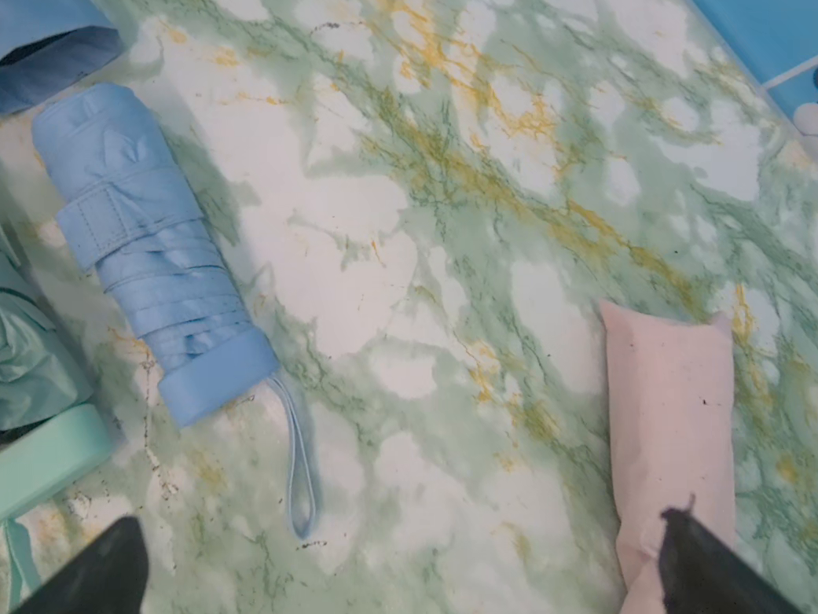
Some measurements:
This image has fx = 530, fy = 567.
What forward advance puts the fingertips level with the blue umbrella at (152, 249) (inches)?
~6.2 in
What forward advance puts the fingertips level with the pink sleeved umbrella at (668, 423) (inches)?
~5.8 in
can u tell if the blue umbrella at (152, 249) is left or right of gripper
left
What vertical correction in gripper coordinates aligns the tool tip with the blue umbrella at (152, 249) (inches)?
down 1.0 in
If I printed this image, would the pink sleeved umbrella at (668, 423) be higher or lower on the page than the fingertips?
higher
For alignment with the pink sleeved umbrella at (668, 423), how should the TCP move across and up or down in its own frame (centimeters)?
right 14.4 cm, down 11.3 cm
